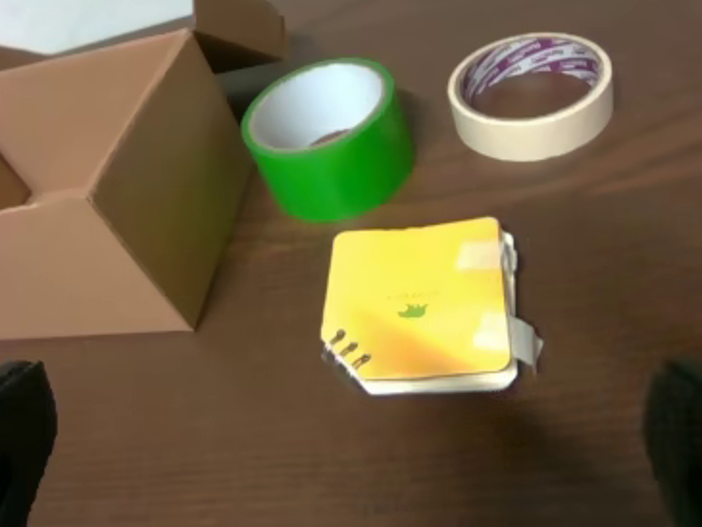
With the gripper held still, toward which side of the image should the box located at (27, 220) be moved to come in line with it?
=> right
Relative to the notepad, tell me if the box located at (27, 220) is right or left in the image.
=> left
Should the notepad go down or up in the frame in order to reach the box located at (27, 220)?
=> up
